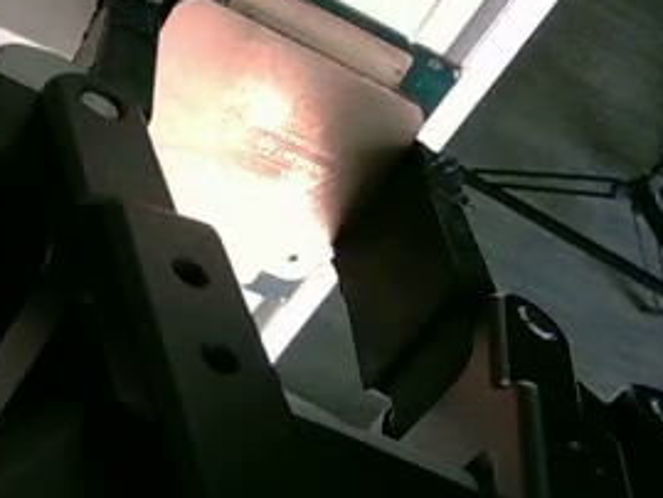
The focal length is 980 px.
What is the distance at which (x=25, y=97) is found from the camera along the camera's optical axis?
0.358 feet

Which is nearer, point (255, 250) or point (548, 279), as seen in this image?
point (255, 250)

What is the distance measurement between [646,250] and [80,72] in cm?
137.2

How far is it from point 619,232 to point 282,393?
1.410 m

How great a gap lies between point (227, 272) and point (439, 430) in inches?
1.50

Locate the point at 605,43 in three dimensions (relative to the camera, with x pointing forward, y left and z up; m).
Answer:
(1.308, -0.352, 0.268)

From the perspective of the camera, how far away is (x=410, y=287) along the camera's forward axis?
0.140 m

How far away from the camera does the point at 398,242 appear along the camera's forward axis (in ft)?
0.486

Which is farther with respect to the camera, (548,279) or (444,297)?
(548,279)

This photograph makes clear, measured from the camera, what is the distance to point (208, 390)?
74 millimetres

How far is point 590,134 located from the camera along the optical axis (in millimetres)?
1399

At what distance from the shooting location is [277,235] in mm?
158

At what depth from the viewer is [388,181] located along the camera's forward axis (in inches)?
6.08

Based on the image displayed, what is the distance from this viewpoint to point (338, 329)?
1602mm

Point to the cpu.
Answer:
(279, 146)

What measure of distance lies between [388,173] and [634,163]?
1357 millimetres

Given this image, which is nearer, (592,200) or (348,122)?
(348,122)

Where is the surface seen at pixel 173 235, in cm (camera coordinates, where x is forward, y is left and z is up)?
(8.8, 1.4, 0.1)
